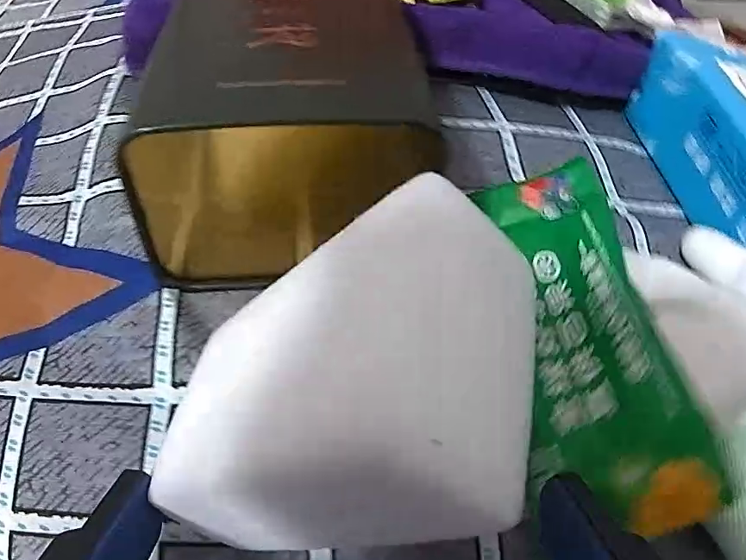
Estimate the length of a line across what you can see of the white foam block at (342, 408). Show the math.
Actual size ≈ 5.8 cm
Edges: (342, 230), (342, 545)
Apparent size = 545 - 230 = 315 px
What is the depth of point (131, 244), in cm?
16.1
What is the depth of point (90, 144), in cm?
18.5
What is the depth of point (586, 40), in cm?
19.8
